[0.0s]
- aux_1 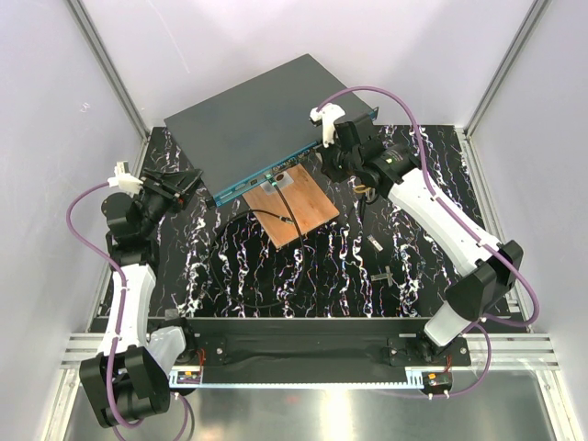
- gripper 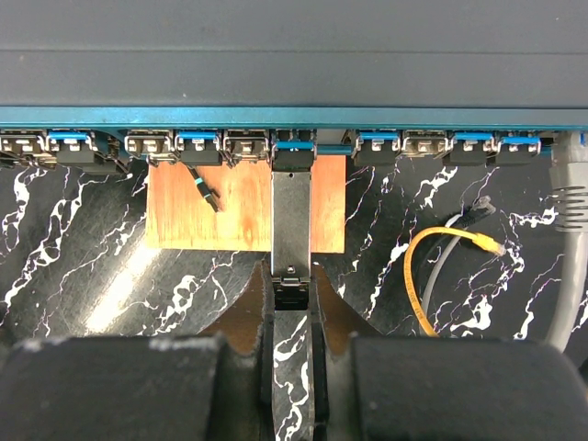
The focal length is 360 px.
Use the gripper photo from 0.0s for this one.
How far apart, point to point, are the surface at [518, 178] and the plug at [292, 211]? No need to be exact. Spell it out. forty-one centimetres
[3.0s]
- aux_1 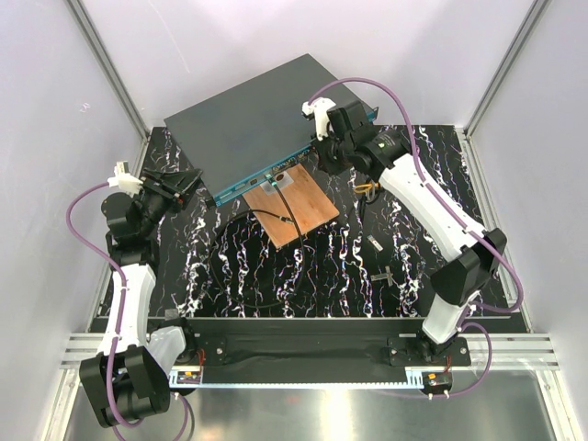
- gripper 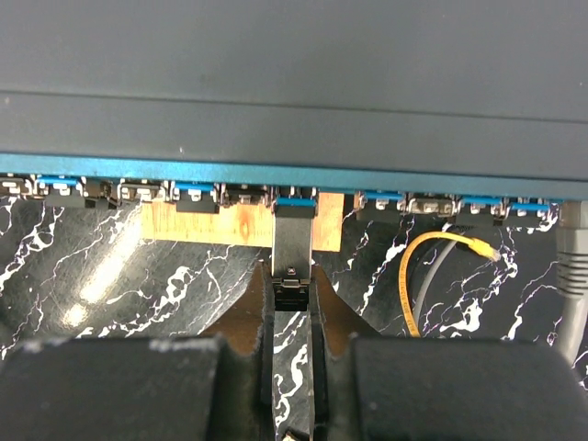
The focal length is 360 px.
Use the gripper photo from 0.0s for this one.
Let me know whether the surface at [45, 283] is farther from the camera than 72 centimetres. no
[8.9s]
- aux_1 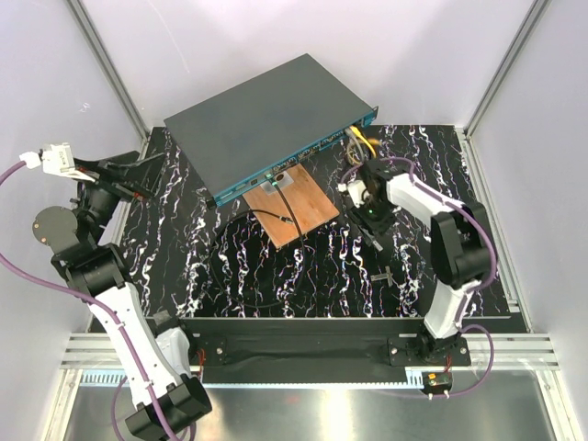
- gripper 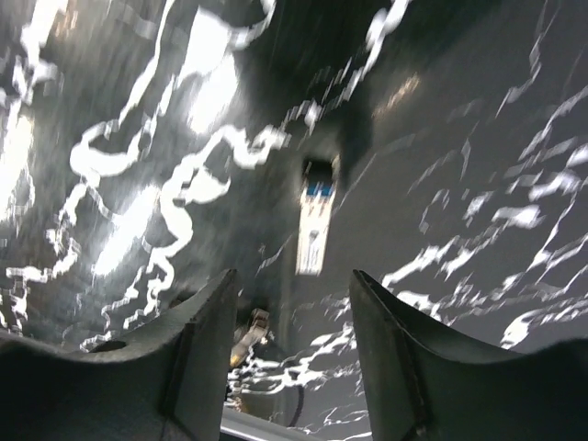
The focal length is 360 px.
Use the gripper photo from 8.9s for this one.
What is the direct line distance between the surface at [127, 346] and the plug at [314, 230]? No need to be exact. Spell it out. eleven centimetres
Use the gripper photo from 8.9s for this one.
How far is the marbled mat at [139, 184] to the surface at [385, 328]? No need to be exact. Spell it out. thirteen centimetres
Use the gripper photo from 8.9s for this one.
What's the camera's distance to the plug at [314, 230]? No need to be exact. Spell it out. seventeen centimetres
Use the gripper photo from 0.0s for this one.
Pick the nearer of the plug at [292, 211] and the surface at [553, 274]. the plug at [292, 211]
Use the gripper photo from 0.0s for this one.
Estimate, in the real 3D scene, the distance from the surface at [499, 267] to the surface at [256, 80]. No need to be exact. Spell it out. forty-two centimetres
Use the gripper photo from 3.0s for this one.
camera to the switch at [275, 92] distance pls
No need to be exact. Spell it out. nine centimetres
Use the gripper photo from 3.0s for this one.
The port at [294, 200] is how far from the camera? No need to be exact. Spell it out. ten centimetres
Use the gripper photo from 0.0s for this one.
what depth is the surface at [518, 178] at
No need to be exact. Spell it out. forty-four centimetres
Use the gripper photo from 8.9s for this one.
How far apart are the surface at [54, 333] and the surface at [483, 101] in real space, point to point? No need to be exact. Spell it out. thirty centimetres
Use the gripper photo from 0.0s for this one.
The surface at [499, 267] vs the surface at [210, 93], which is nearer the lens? the surface at [210, 93]
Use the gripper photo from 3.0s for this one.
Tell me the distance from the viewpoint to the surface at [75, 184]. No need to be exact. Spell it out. ten centimetres
